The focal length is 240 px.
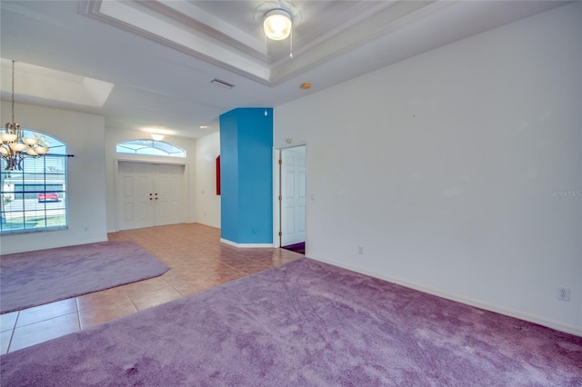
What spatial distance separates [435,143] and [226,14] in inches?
112

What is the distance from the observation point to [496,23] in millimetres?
2402

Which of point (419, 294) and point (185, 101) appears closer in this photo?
point (419, 294)

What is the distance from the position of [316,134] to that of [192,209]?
6.00 metres

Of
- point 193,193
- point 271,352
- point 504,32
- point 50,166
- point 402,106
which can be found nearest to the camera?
point 271,352

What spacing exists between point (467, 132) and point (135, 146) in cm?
813

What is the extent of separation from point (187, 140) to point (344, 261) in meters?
6.79

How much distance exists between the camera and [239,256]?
4.48 m

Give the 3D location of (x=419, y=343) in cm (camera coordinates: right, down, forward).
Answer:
(109, 127, 203)

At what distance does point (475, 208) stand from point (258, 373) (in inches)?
106

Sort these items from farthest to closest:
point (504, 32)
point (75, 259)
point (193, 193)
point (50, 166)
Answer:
point (193, 193) > point (50, 166) > point (75, 259) > point (504, 32)

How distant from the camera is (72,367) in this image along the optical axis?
5.78ft

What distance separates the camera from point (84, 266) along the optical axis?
3.90 m

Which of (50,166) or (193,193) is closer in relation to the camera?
(50,166)

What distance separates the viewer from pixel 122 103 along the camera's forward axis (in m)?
4.77

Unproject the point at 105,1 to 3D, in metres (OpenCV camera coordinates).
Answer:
(-1.74, -1.81, 2.26)

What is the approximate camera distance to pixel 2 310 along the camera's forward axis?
2543 millimetres

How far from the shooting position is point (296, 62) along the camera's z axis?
3.43 meters

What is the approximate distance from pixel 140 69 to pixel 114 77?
0.62m

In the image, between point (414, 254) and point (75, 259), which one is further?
point (75, 259)

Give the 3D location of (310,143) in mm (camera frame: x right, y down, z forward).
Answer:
(351, -907, 4309)

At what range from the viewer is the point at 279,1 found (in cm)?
246

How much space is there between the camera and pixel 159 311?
8.34ft
